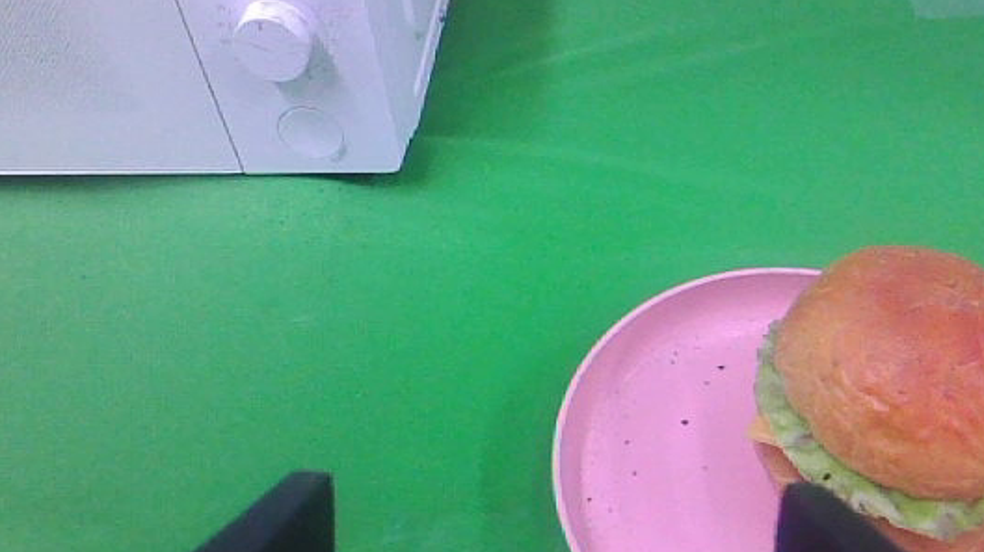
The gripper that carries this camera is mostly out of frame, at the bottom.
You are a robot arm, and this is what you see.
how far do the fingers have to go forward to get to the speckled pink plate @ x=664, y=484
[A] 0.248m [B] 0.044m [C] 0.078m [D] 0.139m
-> A
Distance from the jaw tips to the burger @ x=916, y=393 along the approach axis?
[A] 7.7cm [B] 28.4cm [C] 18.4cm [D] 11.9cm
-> C
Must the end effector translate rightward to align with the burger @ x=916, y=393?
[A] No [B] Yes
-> B
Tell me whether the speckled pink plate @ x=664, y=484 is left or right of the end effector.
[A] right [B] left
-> A
